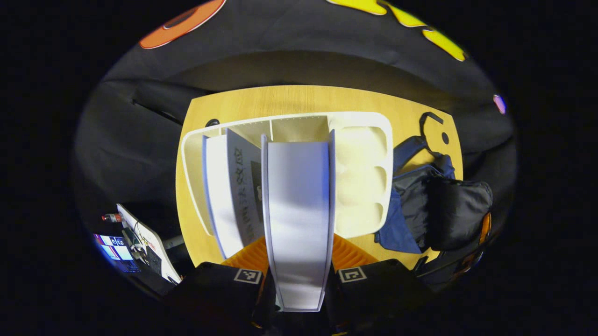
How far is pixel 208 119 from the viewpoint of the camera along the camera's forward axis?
0.36 m

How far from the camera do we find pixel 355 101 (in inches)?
13.98

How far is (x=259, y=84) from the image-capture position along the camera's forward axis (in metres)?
0.36

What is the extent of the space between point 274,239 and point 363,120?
188 mm

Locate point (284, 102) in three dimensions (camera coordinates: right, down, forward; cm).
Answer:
(-3.9, -20.7, 36.1)

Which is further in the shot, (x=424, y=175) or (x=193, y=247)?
(x=193, y=247)

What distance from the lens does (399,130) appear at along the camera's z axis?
346 millimetres

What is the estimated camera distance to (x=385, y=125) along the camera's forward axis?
0.17m

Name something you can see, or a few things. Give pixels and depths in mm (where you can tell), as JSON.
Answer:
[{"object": "white bookshelf", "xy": [364, 164], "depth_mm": 192}, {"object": "wooden table", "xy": [280, 100], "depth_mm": 362}, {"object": "thick white-edged book", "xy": [299, 196], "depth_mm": 91}, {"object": "lit screen", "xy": [114, 252]}, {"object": "small bottle", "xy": [110, 217]}, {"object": "dark schoolbag", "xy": [434, 210]}]

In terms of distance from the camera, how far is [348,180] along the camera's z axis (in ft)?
0.65

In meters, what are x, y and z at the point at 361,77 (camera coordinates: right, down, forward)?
(0.166, -0.277, 0.293)

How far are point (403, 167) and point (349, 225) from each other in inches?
10.13

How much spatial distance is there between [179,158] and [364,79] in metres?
0.60

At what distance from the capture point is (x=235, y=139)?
0.479 ft

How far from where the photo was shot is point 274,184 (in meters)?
0.09

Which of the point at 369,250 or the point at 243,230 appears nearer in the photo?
the point at 243,230

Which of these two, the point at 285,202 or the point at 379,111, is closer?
the point at 285,202

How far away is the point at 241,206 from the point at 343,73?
39.6 centimetres
